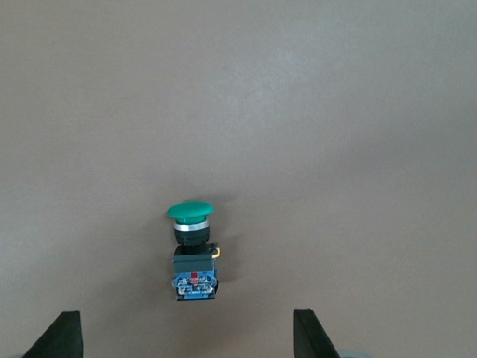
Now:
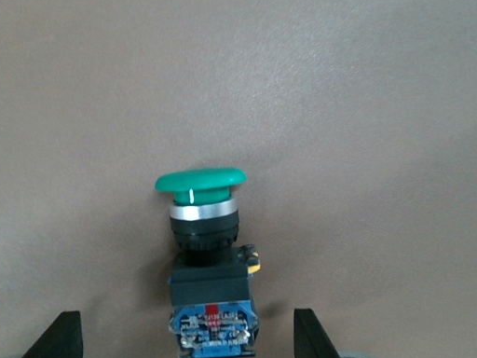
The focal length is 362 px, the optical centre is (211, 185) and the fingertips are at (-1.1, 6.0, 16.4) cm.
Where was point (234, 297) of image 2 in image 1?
[205, 269]
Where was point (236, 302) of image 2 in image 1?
[206, 272]
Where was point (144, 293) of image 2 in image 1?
[158, 267]
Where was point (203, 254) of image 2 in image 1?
[190, 248]
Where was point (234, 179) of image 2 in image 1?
[207, 211]
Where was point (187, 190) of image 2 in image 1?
[183, 218]
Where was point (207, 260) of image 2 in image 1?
[192, 251]
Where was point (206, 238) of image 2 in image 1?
[191, 240]
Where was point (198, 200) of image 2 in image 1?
[188, 222]
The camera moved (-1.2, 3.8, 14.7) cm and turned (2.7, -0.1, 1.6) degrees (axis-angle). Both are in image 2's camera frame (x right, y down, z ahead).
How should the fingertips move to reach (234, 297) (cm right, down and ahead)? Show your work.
In image 1: (205, 269)
Lens distortion: small
Corrected for the turn = (205, 269) rotated by (-2.7, 0.1, -1.6) degrees = (208, 287)
Shift in x = 208 - 234 = -26 px
Pixels from centre = 208 - 211 = -3 px
Depth = (focal length * move right - pixels from centre * move ahead) / shift = (362 * (-1.2) - (-3) * 14.7) / (-26) = (-434.4 - (-44.1)) / (-26) = -390.3 / (-26) = 15.0 cm
Right of the camera = (x - centre x) * depth / focal length = (234 - 211) * 15.0 / 362 = 1.0 cm
Down from the camera = (y - centre y) * depth / focal length = (297 - 185) * 15.0 / 362 = 4.6 cm
Offset = (right, down, depth) - fingertips = (1.0, 4.6, 15.0) - (-1.1, 6.0, 16.4) = (2.1, -1.4, -1.4) cm
Between the fingers? maybe
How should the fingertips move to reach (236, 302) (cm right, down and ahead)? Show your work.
In image 1: (206, 272)
Lens distortion: small
Corrected for the turn = (206, 272) rotated by (-2.7, 0.1, -1.6) degrees = (209, 290)
Shift in x = 209 - 236 = -27 px
Pixels from centre = 209 - 211 = -2 px
Depth = (focal length * move right - pixels from centre * move ahead) / shift = (362 * (-1.2) - (-2) * 14.7) / (-27) = (-434.4 - (-29.4)) / (-27) = -405 / (-27) = 15.0 cm
Right of the camera = (x - centre x) * depth / focal length = (236 - 211) * 15.0 / 362 = 1.0 cm
Down from the camera = (y - centre y) * depth / focal length = (302 - 185) * 15.0 / 362 = 4.8 cm
Offset = (right, down, depth) - fingertips = (1.0, 4.8, 15.0) - (-1.1, 6.0, 16.4) = (2.1, -1.2, -1.4) cm
Between the fingers? maybe
